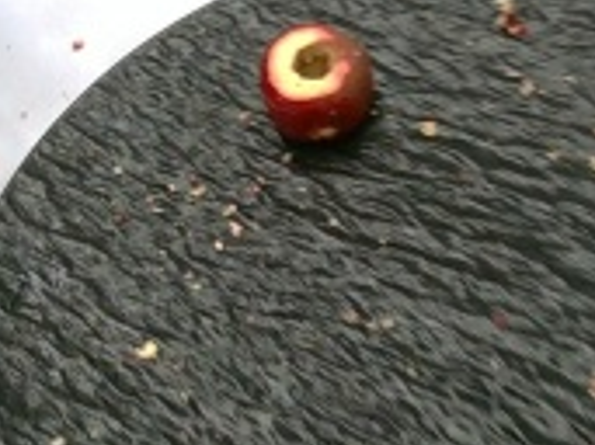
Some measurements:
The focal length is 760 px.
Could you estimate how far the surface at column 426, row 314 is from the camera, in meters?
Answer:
0.166 meters.
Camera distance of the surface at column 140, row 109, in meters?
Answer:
I'd say 0.206 meters.
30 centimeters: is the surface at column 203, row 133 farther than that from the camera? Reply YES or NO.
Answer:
NO
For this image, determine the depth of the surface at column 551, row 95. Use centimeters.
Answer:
It's roughly 18.5 centimeters from the lens.
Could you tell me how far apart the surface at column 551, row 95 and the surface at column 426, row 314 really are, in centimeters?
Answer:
roughly 6.4 centimeters
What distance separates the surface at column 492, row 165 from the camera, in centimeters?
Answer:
Maybe 18.1 centimeters.
